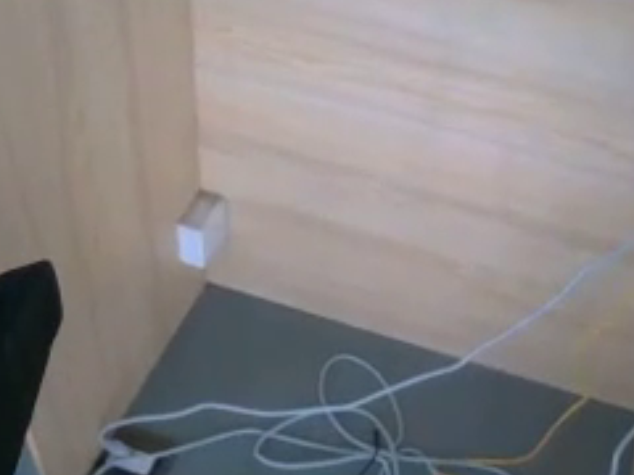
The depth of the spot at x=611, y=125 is 99.2 centimeters.
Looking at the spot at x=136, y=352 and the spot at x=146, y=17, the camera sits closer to the spot at x=146, y=17.
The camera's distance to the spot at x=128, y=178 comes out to 103.7 centimeters.
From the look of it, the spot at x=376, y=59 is 104.2 centimeters from the camera.
